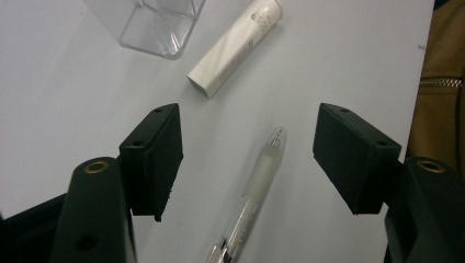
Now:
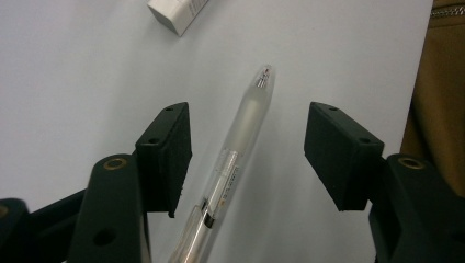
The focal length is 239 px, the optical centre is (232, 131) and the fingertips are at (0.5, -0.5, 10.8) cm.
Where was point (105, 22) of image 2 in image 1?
[150, 84]
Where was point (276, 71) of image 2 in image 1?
[288, 132]
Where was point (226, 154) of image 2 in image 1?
[244, 200]
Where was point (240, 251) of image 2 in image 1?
out of view
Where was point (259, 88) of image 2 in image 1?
[273, 146]
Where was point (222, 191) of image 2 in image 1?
[239, 233]
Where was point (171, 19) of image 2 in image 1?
[204, 87]
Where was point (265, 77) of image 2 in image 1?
[279, 137]
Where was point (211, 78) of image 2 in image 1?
[233, 134]
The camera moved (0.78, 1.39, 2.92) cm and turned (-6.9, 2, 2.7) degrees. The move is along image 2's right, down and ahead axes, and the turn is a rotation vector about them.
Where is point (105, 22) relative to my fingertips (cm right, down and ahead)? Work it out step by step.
In image 1: (150, 84)
Lens distortion: small
Without the rotation = (150, 84) rotated by (6.9, -2, -2.7) degrees = (135, 57)
Parallax in y = 57 - 22 = 35 px
Pixels from centre = 57 - 131 = -74 px
Depth = (focal length * move down - pixels from centre * move ahead) / parallax = (239 * 1.39 - (-74) * 2.92) / 35 = (332.21 - (-216.08)) / 35 = 548.29 / 35 = 15.7 cm
Right of the camera: about -8.4 cm
Down from the camera: about -7.3 cm
Offset = (right, down, depth) - fingertips = (-8.4, -7.3, 15.7) - (0.5, -0.5, 10.8) = (-8.9, -6.8, 4.9) cm
Between the fingers? no
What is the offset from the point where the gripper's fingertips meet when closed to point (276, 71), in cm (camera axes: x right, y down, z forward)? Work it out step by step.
In image 1: (288, 132)
Lens distortion: small
Without the rotation = (288, 132) rotated by (6.9, -2, -2.7) degrees = (279, 101)
Parallax in y = 101 - 71 = 30 px
Pixels from centre = 101 - 131 = -30 px
Depth = (focal length * move down - pixels from centre * move ahead) / parallax = (239 * 1.39 - (-30) * 2.92) / 30 = (332.21 - (-87.6)) / 30 = 419.81 / 30 = 14.0 cm
Right of the camera = (x - centre x) * depth / focal length = (276 - 232) * 14.0 / 239 = 2.6 cm
Down from the camera = (y - centre y) * depth / focal length = (71 - 131) * 14.0 / 239 = -3.5 cm
Offset = (right, down, depth) - fingertips = (2.6, -3.5, 14.0) - (0.5, -0.5, 10.8) = (2.1, -3.0, 3.2) cm
Between the fingers? no
